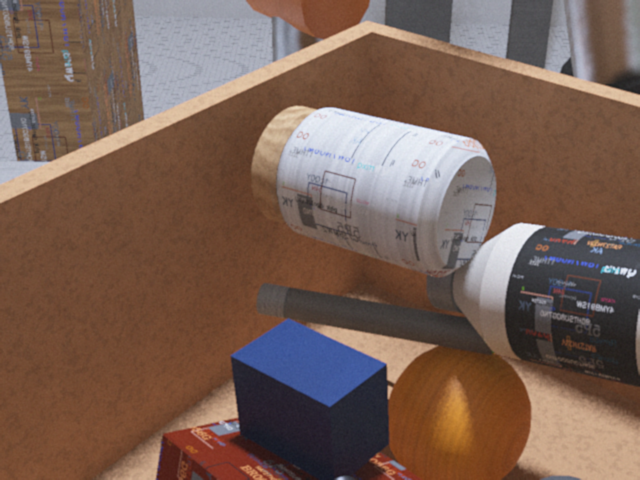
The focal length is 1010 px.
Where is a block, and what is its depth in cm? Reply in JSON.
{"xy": [312, 400], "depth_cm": 36.5}
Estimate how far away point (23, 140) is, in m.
1.59
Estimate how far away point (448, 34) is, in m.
1.90
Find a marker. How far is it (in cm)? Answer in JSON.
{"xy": [370, 317], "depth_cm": 47.7}
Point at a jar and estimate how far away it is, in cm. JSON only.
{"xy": [376, 187], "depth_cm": 42.2}
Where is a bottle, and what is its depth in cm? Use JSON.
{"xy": [553, 299], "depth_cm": 40.7}
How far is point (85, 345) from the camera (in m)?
0.47
